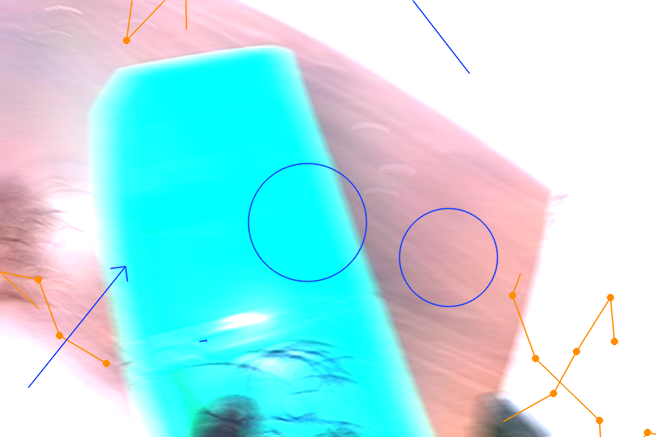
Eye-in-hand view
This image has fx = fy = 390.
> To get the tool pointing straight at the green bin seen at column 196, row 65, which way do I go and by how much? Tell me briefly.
Slide 0.151 metres left and 0.083 metres up.
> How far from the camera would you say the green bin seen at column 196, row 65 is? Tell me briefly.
The depth is 0.308 metres.
